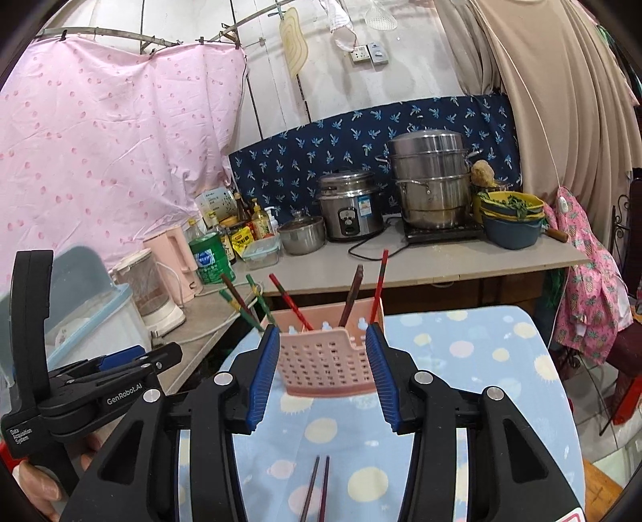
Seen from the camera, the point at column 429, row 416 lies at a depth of two inches.
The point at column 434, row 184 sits twenty-seven inches from the camera.
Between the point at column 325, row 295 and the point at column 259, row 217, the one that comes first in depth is the point at column 325, row 295.
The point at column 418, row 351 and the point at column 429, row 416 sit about sixteen inches from each other.
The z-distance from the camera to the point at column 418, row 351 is seventeen inches.
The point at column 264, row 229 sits forty-four inches from the camera.
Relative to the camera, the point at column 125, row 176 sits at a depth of twenty-four inches.
